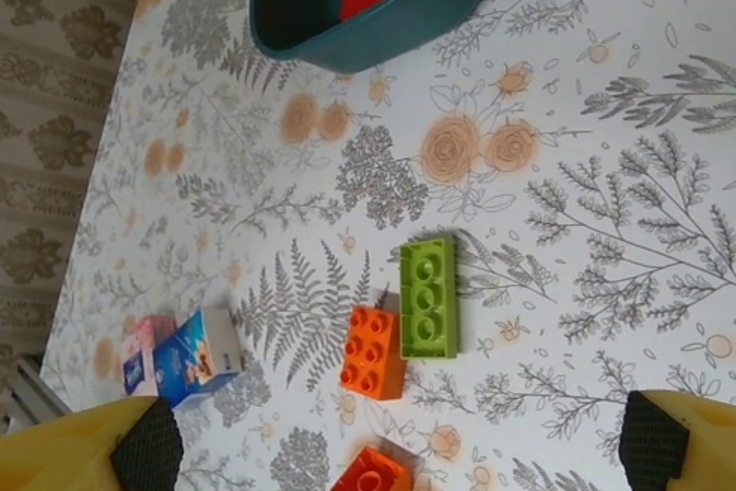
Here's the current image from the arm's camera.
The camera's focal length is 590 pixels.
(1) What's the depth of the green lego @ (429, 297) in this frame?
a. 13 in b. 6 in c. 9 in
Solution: a. 13 in
